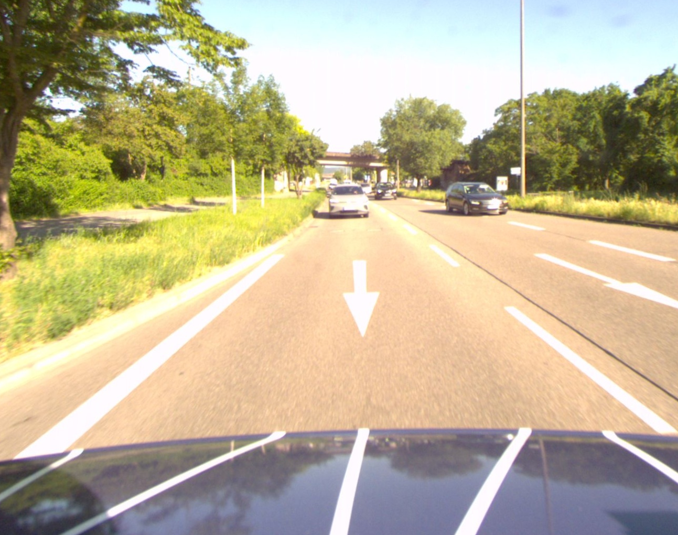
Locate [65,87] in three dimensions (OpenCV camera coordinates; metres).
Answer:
(-4.48, -2.96, 7.73)

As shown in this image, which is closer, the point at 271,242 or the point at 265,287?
the point at 265,287

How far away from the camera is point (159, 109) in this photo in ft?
101

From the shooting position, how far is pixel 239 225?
642 inches

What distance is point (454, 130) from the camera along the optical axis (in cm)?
4471

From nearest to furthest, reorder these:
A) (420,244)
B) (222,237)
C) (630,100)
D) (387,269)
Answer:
(387,269) → (222,237) → (420,244) → (630,100)

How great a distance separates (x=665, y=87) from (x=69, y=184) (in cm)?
4730

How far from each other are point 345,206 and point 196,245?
10033mm

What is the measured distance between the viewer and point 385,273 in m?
10.3

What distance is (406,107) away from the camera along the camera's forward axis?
4476 cm

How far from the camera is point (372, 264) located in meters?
11.7

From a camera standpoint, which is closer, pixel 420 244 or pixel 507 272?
pixel 507 272

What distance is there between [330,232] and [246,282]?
813 cm

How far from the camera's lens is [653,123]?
39209mm

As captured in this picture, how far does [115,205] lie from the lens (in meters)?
25.6

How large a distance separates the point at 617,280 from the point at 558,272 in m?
1.21

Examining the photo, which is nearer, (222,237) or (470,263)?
(470,263)

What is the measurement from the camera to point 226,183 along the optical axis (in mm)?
46155

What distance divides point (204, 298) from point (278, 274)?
202 cm

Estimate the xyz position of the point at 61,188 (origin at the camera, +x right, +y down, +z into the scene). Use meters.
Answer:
(-12.02, -3.53, 21.16)

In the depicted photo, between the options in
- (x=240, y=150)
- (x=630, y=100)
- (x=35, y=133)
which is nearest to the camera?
(x=35, y=133)

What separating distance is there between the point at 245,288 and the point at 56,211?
53.6ft

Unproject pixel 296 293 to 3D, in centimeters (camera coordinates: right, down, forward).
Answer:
(-65, 37, 785)
